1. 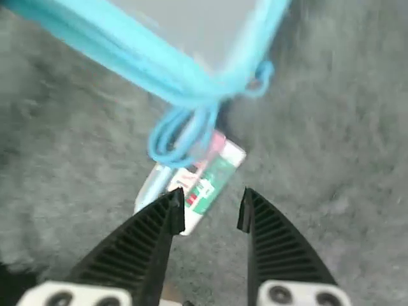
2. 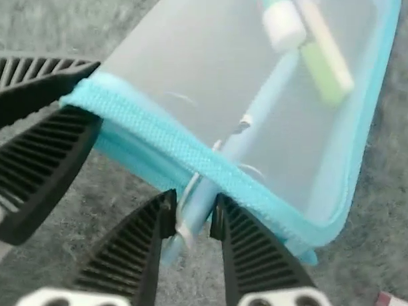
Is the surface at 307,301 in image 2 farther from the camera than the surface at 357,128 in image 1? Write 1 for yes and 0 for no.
0

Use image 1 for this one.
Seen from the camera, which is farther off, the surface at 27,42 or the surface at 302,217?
The surface at 302,217

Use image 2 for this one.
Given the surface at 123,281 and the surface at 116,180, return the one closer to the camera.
The surface at 123,281

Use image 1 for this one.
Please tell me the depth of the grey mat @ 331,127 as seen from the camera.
22.9 centimetres

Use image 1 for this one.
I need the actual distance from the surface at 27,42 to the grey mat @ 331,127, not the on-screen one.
23.4 centimetres

